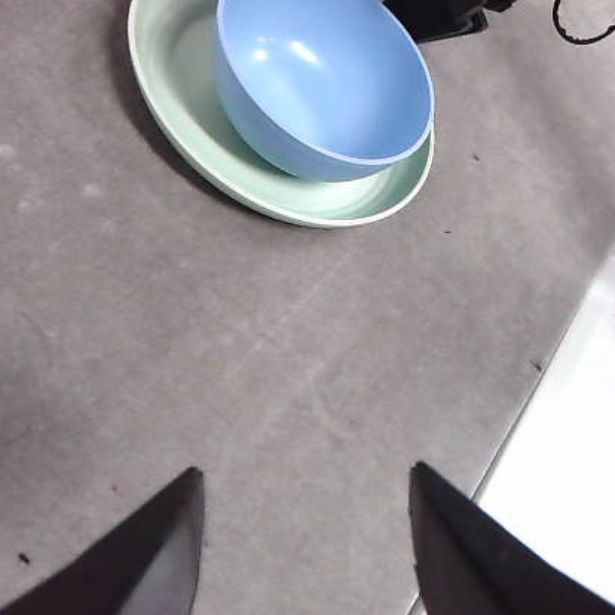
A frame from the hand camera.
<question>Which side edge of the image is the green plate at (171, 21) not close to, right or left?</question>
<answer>Right.</answer>
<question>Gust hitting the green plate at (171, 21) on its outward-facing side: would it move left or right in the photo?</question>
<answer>Right.</answer>
